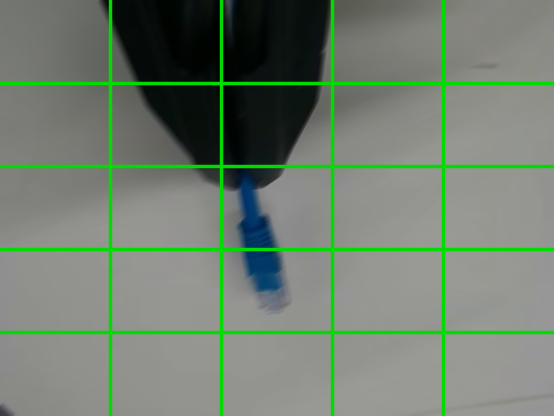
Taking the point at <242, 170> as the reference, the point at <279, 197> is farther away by 0.03 meters.
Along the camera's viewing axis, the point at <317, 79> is 0.06 meters out.
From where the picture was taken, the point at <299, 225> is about 0.13 meters away.
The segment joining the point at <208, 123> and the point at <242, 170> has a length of 0.03 meters.
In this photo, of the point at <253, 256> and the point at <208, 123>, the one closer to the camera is the point at <208, 123>.
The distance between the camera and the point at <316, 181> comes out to 0.12 meters.
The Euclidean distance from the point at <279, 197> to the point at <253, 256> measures 0.03 meters.
